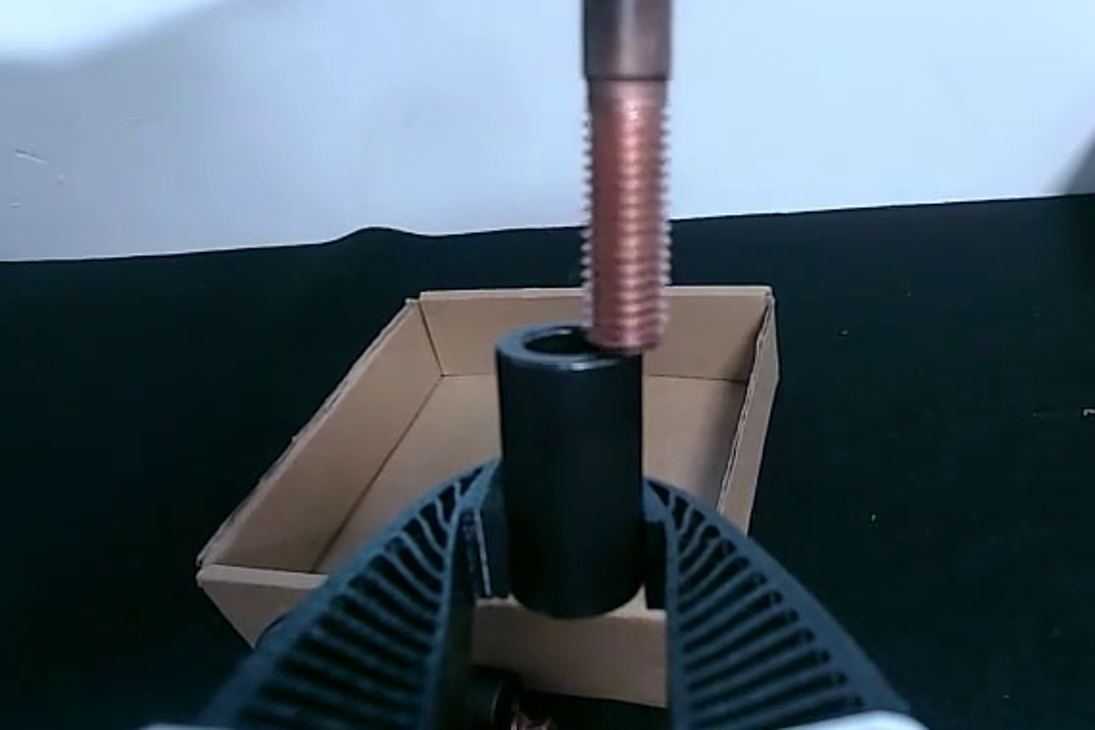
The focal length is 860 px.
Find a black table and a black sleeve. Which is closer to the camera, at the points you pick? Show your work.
Black table: at (988, 473), depth ≈ 29.2 cm
Black sleeve: at (565, 425), depth ≈ 11.1 cm
Compare the depths: 11.1 < 29.2
Closer: black sleeve
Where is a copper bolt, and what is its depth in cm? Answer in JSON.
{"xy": [625, 185], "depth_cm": 9.5}
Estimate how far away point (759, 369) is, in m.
0.321
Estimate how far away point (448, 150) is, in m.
0.513
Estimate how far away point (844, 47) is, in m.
0.420
